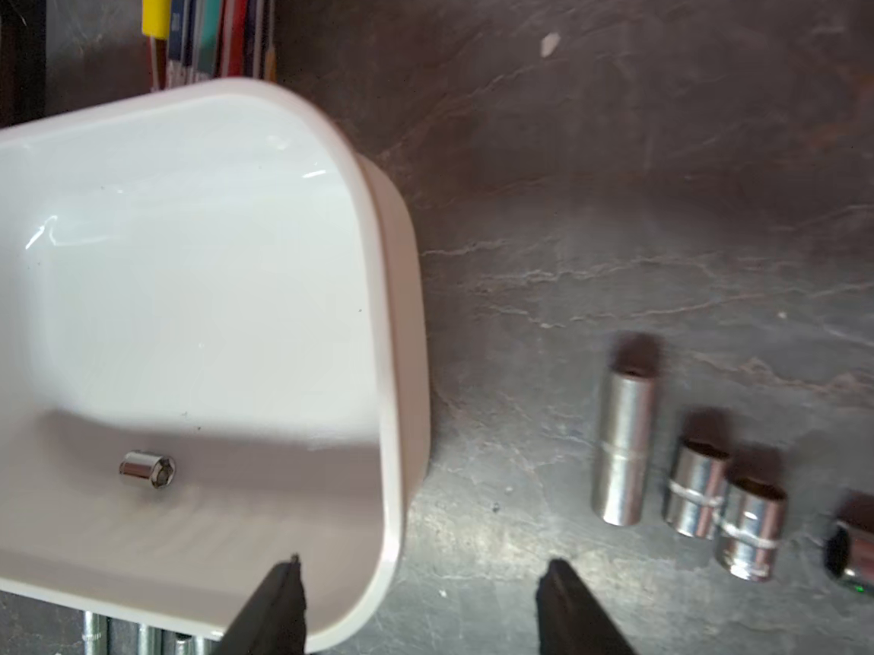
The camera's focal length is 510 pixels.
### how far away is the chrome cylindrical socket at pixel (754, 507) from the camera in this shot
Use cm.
15.6 centimeters

